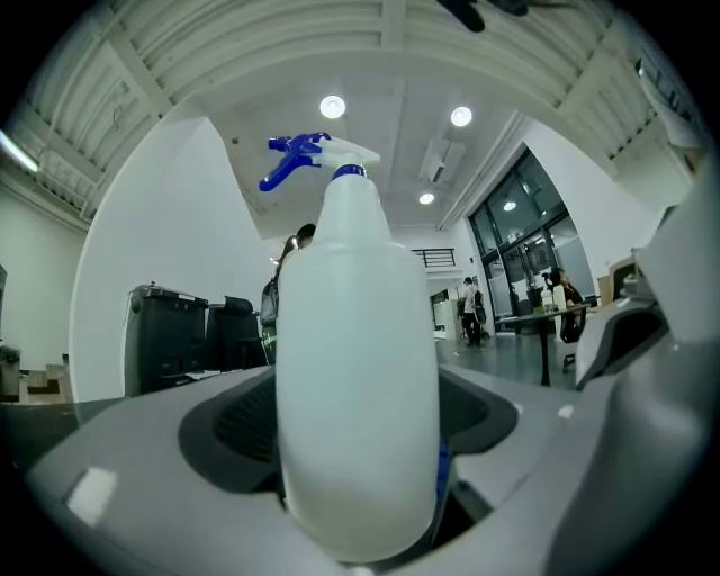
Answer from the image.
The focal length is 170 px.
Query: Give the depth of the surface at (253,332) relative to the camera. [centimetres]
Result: It's roughly 149.9 centimetres from the lens.
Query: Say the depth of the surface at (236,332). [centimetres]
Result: Roughly 127.3 centimetres.
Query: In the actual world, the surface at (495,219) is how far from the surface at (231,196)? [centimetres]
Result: 660.4 centimetres
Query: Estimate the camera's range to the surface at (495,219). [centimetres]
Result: The camera is 426.1 centimetres from the surface at (495,219).
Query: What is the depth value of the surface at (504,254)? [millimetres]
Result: That's 4028 millimetres.
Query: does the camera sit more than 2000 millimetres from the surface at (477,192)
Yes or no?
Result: yes
